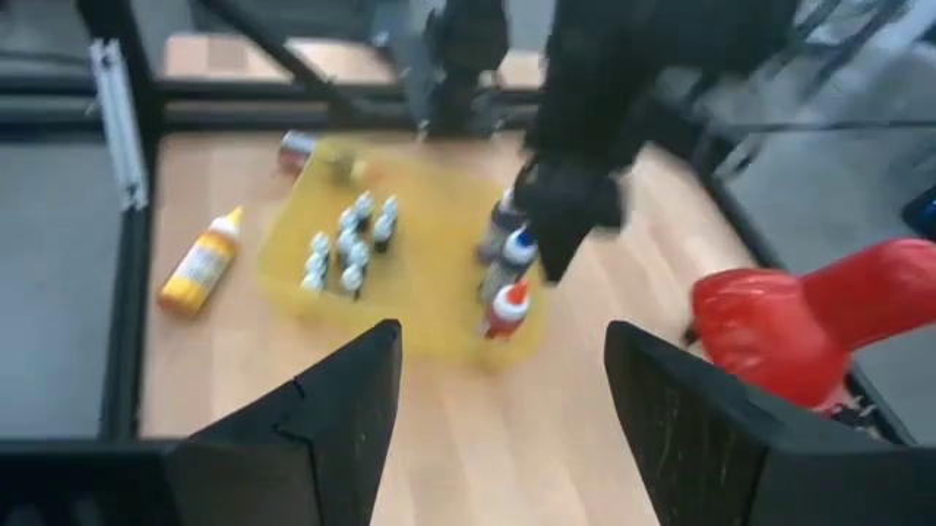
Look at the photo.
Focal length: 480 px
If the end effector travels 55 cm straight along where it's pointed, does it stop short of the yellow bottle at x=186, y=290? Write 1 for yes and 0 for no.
0
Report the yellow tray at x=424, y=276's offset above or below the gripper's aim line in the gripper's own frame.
The gripper should go 13.7 cm down.
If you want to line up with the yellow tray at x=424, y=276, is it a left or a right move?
Left, judging by the image.
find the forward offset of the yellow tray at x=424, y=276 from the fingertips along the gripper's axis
36.7 cm.
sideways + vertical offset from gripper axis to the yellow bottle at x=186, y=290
You'd move 25.1 cm left and 11.0 cm down.
